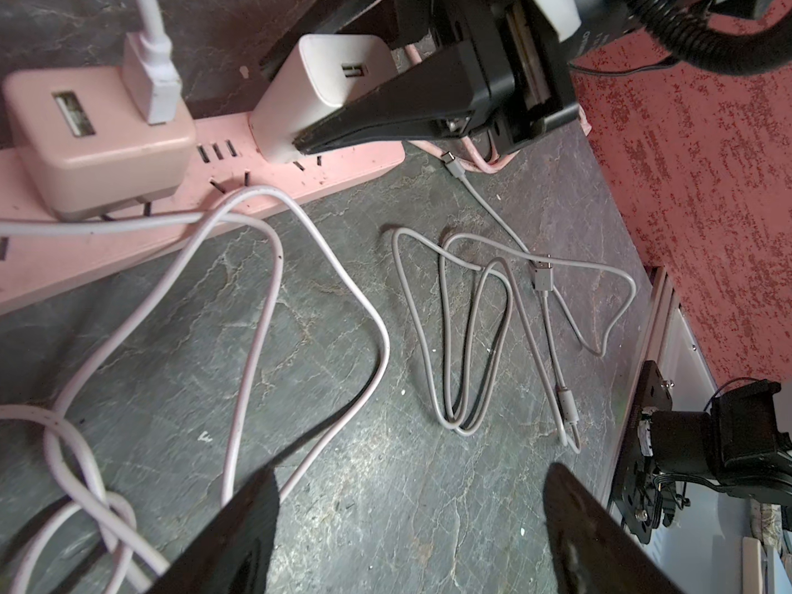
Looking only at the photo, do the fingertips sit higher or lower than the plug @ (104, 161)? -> Lower.
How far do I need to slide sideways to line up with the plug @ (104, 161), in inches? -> Left 3.3in.
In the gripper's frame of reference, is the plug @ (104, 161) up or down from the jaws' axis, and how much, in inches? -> Up 2.6in.
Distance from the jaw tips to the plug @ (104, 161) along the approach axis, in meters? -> Approx. 0.044m.
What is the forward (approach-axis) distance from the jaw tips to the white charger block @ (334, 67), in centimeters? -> Approx. 10.1cm.
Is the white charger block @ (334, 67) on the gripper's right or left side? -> Left.
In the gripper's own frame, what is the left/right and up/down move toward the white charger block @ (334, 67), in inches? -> Left 1.2in, up 3.5in.
